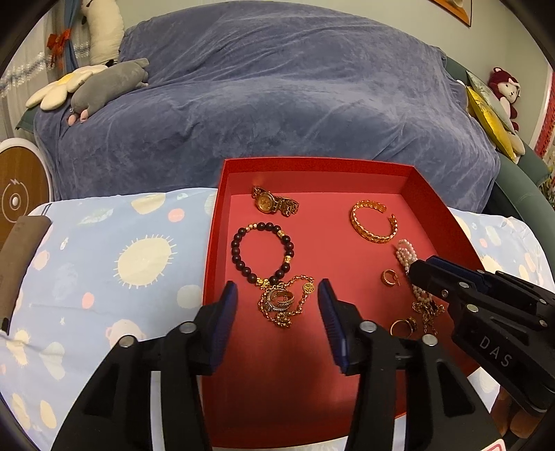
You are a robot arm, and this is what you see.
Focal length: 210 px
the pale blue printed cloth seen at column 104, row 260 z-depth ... 17.1cm
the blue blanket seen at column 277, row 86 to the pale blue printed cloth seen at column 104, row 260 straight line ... 69.9cm
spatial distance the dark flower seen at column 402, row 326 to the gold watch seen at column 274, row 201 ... 17.2cm
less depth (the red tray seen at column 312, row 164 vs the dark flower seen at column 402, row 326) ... the dark flower
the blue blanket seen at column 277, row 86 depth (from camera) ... 60.1cm
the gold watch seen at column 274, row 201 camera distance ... 21.9cm
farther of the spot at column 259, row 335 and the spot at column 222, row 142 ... the spot at column 222, row 142
